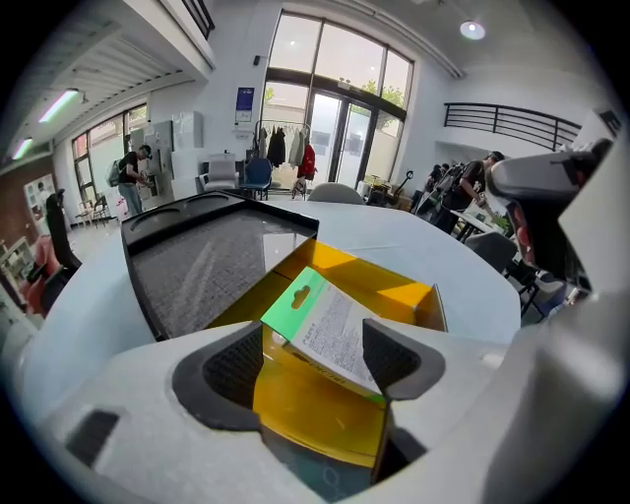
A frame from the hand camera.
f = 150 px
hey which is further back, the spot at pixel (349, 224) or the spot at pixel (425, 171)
spot at pixel (425, 171)
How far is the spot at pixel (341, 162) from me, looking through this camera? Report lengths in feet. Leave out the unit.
10.9
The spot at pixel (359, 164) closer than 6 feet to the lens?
No
